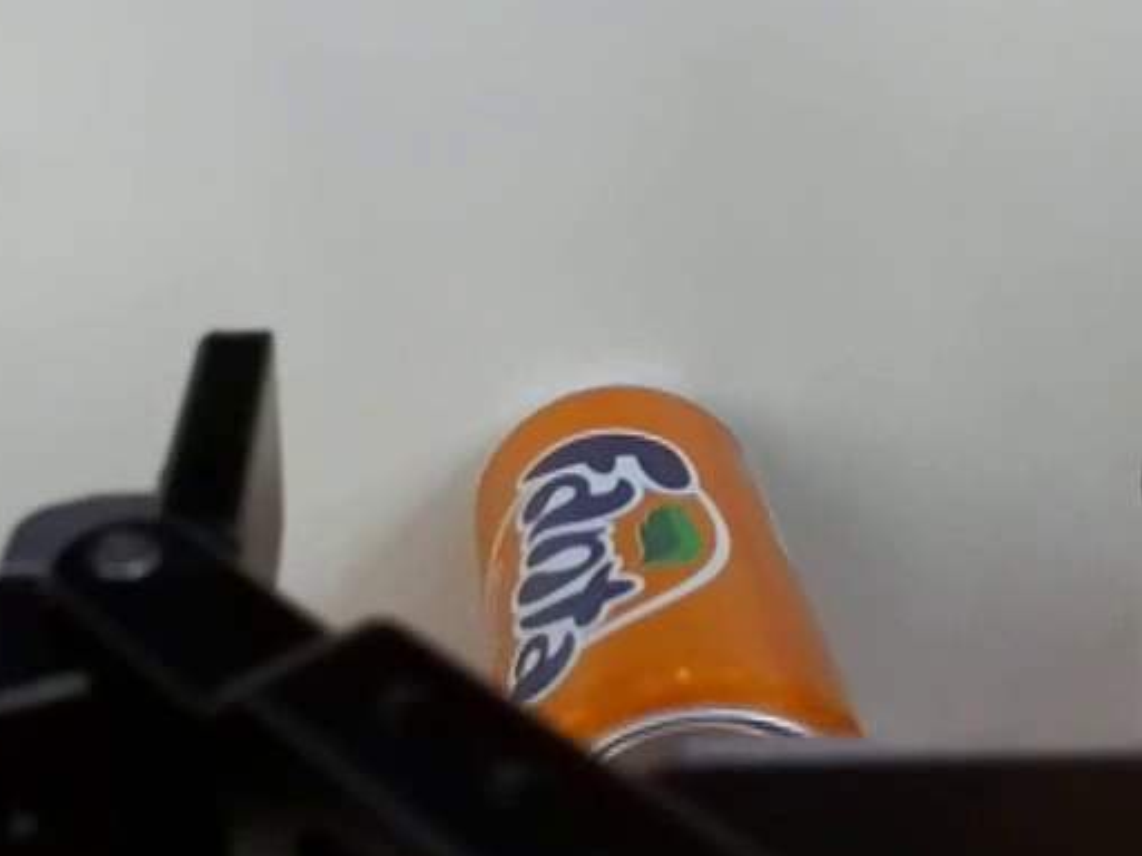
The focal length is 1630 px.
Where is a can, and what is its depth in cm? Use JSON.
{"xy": [647, 614], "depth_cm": 25.0}
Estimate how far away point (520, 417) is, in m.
0.33
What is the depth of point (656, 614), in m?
0.25
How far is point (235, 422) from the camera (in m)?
0.14
